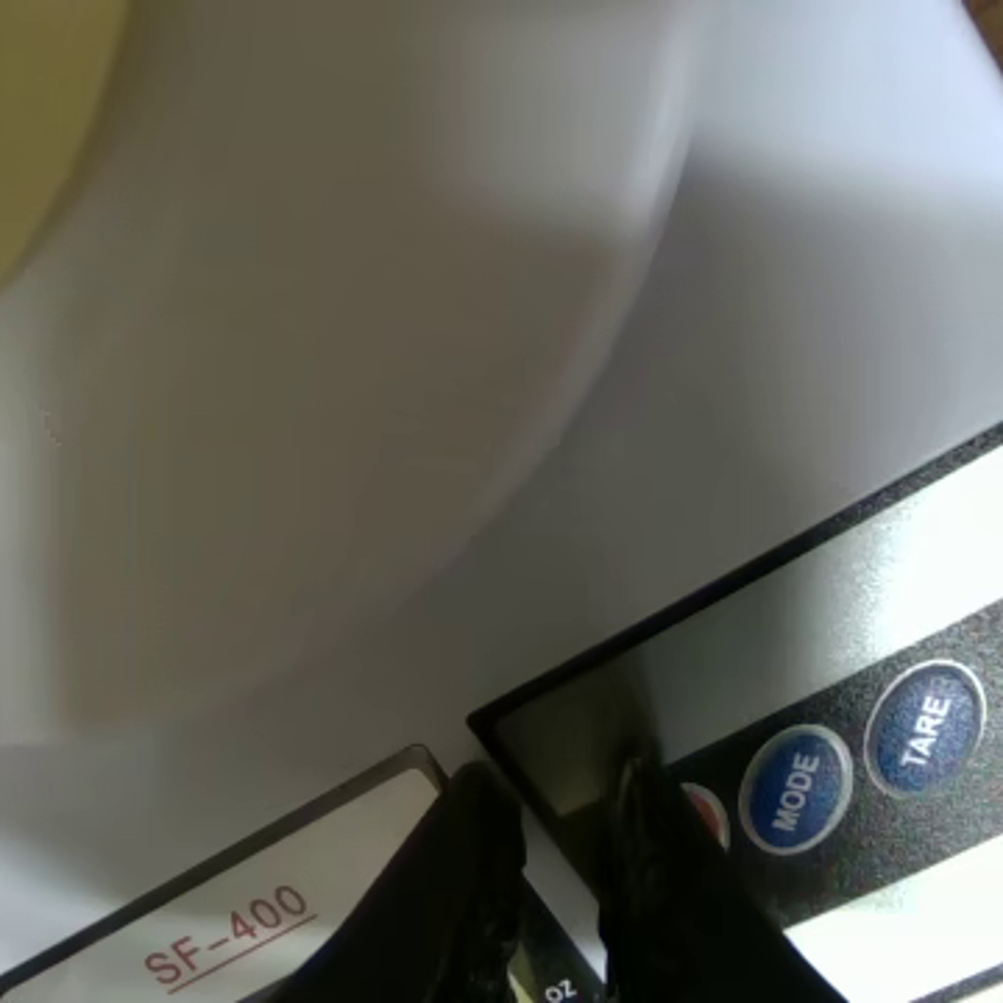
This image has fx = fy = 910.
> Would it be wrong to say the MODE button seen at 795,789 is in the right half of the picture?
No.
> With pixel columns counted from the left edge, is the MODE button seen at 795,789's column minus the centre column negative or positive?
Positive.
